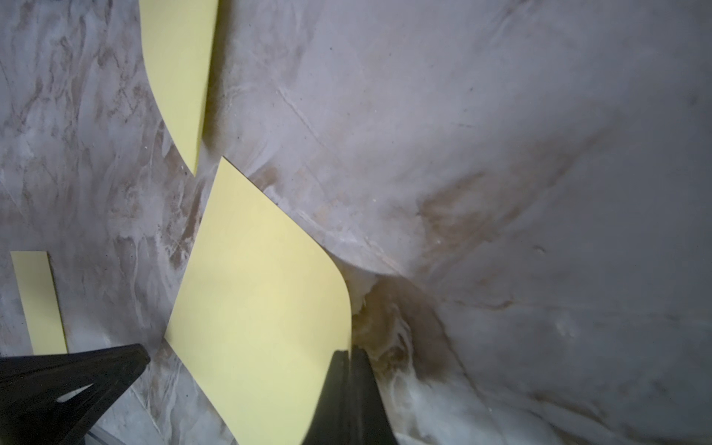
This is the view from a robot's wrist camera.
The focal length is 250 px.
1. how far is the surface at 77,153 from the surface at 446,206 in real life
In mm, please. A rough figure will do. Use a full sentence.
The surface at 77,153 lies at a distance from the surface at 446,206 of about 301 mm.
2. In three-dimensional space, how far apart are the surface at 102,320 and the surface at 417,68 in mm? A rough figure will do. Use a full sentence.
The surface at 102,320 and the surface at 417,68 sit about 327 mm from each other.
3. distance from camera to the surface at 433,326 in mm? A rough figure will do. Use a full sentence.
From where the picture was taken, the surface at 433,326 is about 98 mm away.
4. So how far is the surface at 433,326 from the surface at 299,114 in mm? A rough figure will do. Use a full sentence.
The surface at 433,326 and the surface at 299,114 are 101 mm apart.
5. Depth check: is the surface at 77,153 in front of the surface at 446,206 from the camera's point of view?
no
6. Which of the surface at 311,173 and the surface at 102,320 is the camera farther from? Use a full sentence.
Ranking the surface at 311,173 and the surface at 102,320 by depth, the farther comes out as the surface at 102,320.
7. Please report the distance between the lens and the surface at 417,68. In mm, please. A rough figure will do. Use a full sentence.
The camera depth at the surface at 417,68 is 89 mm.
